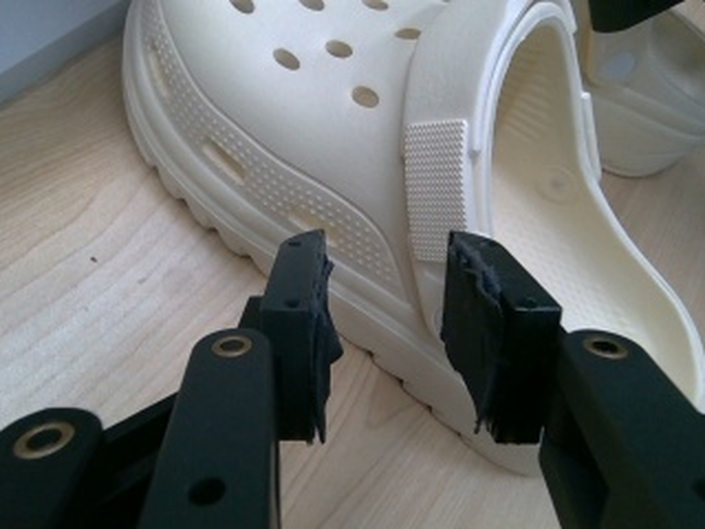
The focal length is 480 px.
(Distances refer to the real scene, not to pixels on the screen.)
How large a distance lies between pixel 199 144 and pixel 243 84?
0.030m

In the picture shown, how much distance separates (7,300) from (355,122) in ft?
0.397

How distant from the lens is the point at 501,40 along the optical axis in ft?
0.336

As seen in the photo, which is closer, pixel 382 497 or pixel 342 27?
pixel 342 27

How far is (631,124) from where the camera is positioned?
25.6 cm

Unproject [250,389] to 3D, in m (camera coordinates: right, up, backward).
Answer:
(-0.014, -0.017, -0.064)

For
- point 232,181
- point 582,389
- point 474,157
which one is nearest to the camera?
point 582,389

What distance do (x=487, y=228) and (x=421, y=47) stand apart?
1.80 inches

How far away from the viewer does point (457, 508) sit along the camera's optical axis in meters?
0.174

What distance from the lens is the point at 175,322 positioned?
16.1 centimetres

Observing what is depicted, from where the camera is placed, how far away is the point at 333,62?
133 millimetres

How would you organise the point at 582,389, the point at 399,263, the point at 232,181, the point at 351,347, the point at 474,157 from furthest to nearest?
the point at 351,347, the point at 232,181, the point at 399,263, the point at 474,157, the point at 582,389

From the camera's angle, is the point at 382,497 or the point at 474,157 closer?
the point at 474,157

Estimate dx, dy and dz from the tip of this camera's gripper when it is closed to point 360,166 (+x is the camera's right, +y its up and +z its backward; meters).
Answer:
(-0.005, 0.032, -0.012)

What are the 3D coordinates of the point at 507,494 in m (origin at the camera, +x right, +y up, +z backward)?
(0.059, -0.088, -0.184)

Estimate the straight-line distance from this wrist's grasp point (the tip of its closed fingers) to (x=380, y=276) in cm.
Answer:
2.7

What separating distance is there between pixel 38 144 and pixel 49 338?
72 millimetres

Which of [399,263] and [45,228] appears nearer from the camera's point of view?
[399,263]

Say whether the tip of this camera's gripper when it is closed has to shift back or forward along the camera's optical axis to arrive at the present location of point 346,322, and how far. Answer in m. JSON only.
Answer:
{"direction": "forward", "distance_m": 0.055}

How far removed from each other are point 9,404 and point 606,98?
0.942 ft

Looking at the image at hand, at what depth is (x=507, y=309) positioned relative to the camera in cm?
7.5

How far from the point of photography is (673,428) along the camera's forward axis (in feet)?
0.188

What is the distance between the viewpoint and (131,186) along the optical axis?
6.83 inches

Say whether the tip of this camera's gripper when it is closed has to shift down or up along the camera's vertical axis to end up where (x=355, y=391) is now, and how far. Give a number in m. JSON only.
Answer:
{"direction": "down", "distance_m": 0.040}

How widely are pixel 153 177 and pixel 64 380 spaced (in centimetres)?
7.8

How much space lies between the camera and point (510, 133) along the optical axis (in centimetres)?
17.6

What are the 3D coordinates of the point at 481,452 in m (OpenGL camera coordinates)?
(0.049, -0.072, -0.184)
